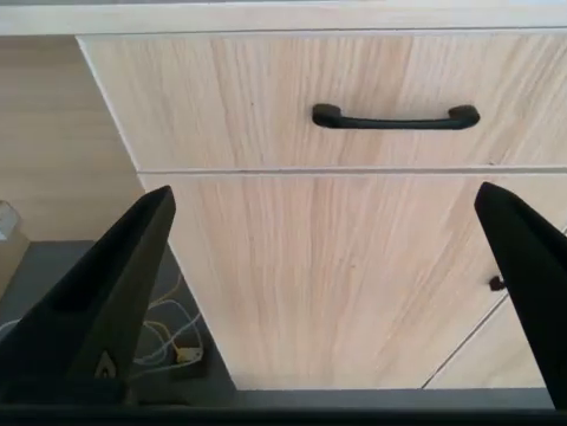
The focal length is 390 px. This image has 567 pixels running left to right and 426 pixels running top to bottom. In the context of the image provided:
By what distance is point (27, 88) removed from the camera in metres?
0.88

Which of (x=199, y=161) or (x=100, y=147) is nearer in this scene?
(x=199, y=161)

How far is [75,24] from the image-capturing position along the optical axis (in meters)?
0.25

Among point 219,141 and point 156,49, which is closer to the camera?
point 156,49

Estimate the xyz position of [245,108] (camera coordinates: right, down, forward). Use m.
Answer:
(-0.031, -0.084, 0.312)

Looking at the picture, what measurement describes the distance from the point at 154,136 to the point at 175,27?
0.344 ft

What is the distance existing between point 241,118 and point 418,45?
0.15 meters

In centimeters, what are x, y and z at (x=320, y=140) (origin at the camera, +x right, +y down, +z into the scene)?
(3.3, -6.5, 34.4)

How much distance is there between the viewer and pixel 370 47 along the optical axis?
27.2 cm

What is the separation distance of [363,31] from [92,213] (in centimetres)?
119.3

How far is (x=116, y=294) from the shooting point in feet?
0.26

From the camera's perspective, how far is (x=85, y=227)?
1313 mm

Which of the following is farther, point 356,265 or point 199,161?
point 356,265

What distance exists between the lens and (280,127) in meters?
0.33

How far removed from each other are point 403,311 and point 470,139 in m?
0.43

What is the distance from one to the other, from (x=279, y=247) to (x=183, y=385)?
2.378ft

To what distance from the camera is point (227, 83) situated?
292mm

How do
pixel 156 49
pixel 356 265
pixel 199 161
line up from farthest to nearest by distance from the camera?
pixel 356 265 > pixel 199 161 > pixel 156 49

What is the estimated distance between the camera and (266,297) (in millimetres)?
625

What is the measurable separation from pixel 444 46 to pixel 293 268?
0.35 meters

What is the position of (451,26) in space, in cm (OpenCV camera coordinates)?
(11.7, -12.9, 26.2)

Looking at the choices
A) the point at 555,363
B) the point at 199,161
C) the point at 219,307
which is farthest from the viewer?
the point at 219,307

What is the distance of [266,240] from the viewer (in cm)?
48.0
